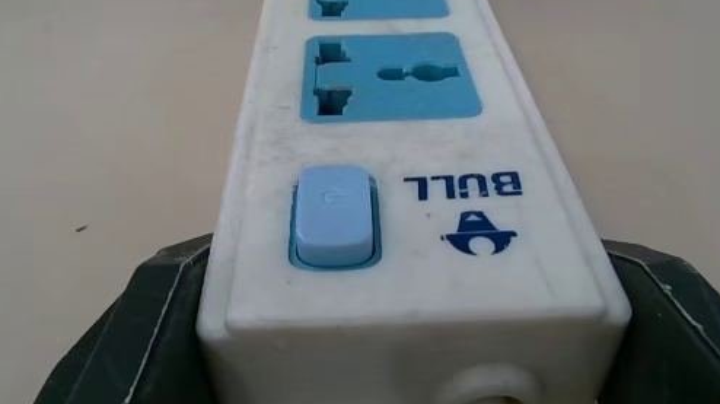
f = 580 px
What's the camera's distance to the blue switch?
0.077 meters
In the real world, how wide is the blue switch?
0.011 meters
